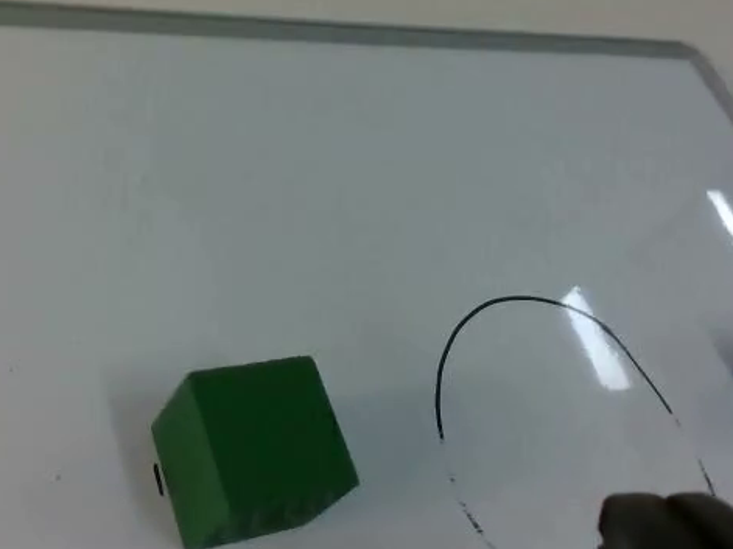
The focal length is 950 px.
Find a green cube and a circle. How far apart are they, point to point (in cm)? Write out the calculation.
Green cube: pixel (254, 448), depth ≈ 31.1 cm
Circle: pixel (561, 448), depth ≈ 43.1 cm
Gap in the image plane ≈ 13.5 cm
Depth gap = 43.1 − 31.1 = 12.0 cm
Total distance = √(gap in the image plane² + depth gap²) = √(13.5² + 12.0²) = 18.1 cm
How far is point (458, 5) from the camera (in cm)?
60.1
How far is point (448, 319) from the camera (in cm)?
44.7
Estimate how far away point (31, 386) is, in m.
0.353
